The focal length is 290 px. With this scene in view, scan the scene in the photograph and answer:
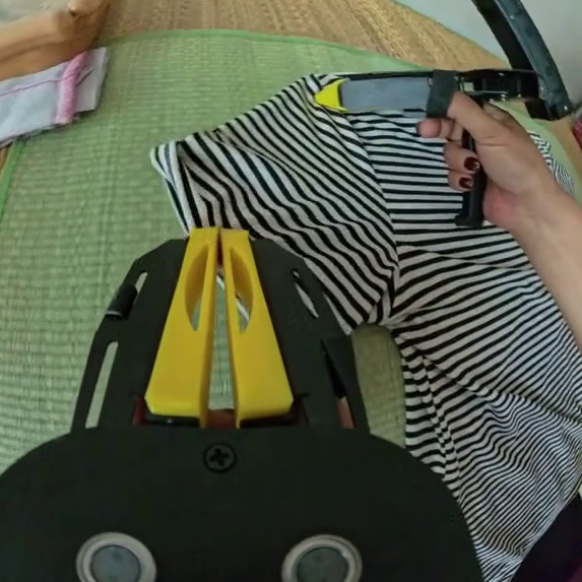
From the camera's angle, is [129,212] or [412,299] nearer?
[129,212]

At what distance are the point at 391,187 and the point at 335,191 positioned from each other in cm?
7.1

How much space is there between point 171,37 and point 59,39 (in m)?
0.151

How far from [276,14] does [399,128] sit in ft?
0.895

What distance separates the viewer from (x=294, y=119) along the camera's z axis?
0.259 m

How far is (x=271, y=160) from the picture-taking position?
0.235 meters

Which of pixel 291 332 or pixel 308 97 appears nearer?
pixel 291 332

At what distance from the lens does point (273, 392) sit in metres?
0.071

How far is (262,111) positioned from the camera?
0.249 metres

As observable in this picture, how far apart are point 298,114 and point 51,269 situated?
0.903 feet

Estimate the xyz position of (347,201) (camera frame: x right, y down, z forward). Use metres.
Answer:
(0.054, -0.079, 0.254)

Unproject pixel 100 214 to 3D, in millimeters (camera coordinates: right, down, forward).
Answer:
(-149, -57, 185)

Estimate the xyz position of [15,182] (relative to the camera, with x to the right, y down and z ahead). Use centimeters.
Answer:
(-23.9, -8.9, 15.9)

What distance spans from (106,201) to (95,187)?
0.018 meters

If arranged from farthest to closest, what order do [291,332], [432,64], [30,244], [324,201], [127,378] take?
[432,64]
[324,201]
[30,244]
[291,332]
[127,378]

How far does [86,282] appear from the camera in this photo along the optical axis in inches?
6.83

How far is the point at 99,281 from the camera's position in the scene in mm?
177

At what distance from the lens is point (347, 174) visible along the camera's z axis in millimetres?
263

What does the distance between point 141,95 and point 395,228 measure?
0.288 m

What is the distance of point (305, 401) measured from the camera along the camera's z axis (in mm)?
70

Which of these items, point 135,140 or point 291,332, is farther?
point 135,140

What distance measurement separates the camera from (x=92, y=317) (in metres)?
0.171

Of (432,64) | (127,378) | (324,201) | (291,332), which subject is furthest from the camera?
(432,64)
